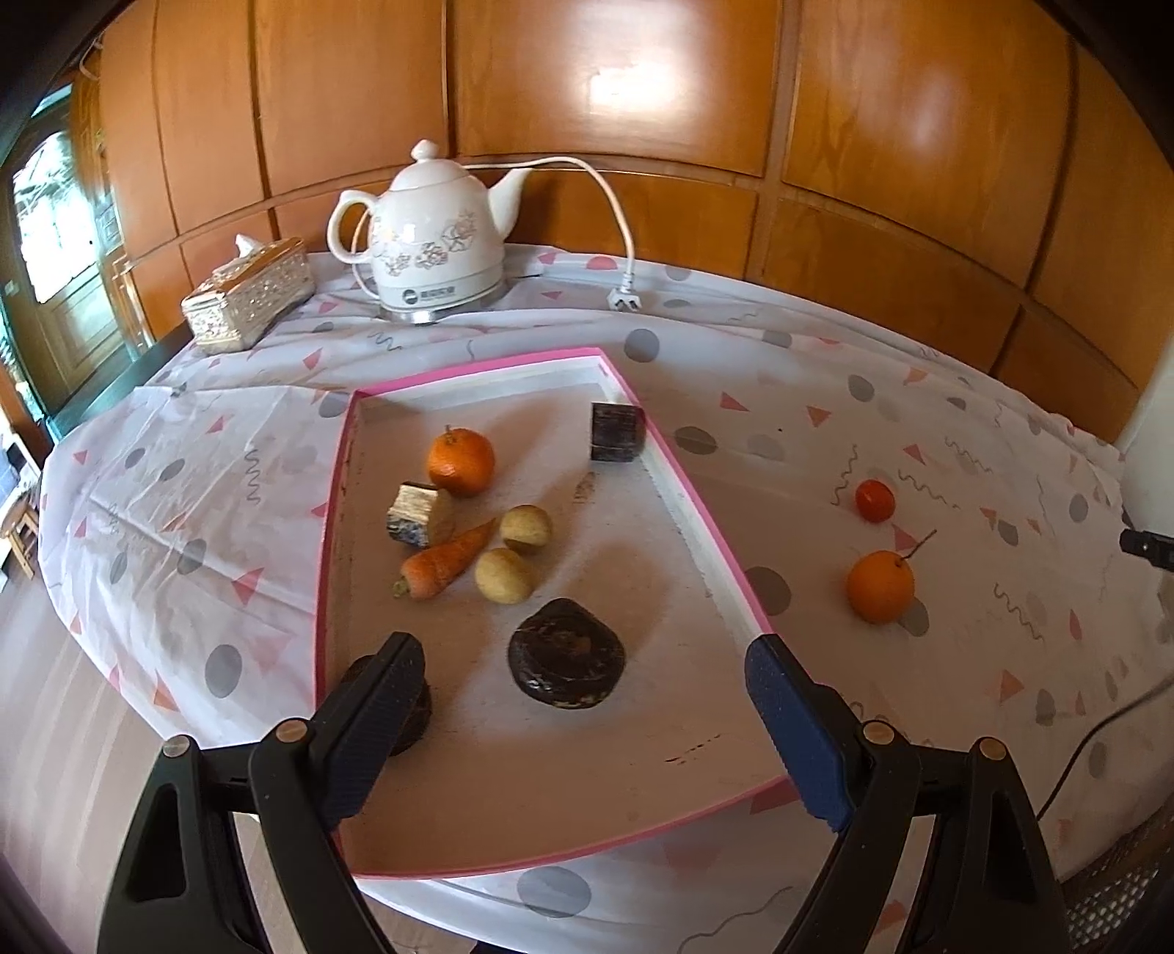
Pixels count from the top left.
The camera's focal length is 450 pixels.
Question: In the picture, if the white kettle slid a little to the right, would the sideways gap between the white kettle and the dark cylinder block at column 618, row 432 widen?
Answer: No.

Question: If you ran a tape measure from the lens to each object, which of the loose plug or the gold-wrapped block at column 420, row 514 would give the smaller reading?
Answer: The gold-wrapped block.

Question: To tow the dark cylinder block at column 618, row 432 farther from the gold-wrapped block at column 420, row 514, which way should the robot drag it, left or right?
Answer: Right.

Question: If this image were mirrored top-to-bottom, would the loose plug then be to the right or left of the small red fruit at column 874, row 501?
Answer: Left.

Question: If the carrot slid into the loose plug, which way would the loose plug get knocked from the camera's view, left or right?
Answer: Right.

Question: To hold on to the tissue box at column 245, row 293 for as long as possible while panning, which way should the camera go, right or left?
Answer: Left.

